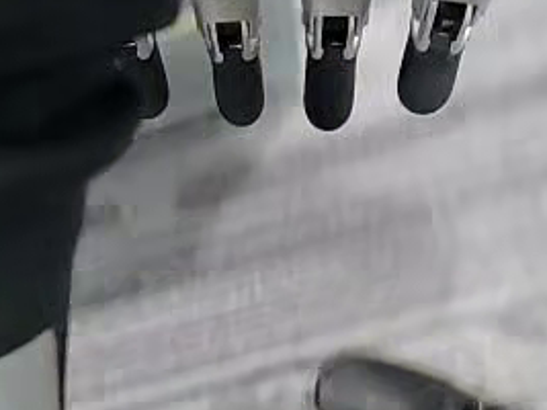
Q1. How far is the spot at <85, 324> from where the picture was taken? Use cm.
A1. Depth: 48.1 centimeters.

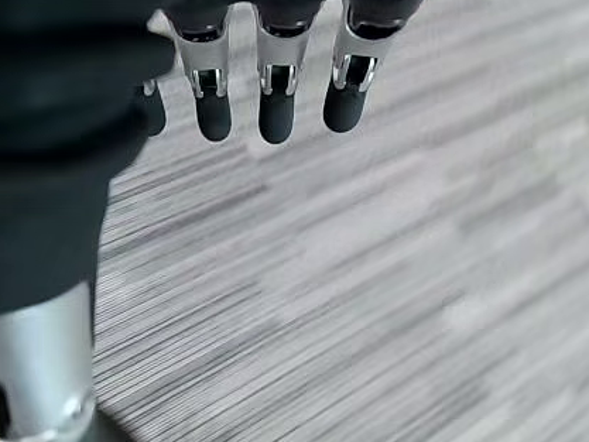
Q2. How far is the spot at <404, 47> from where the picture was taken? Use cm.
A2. Depth: 74.1 centimeters.

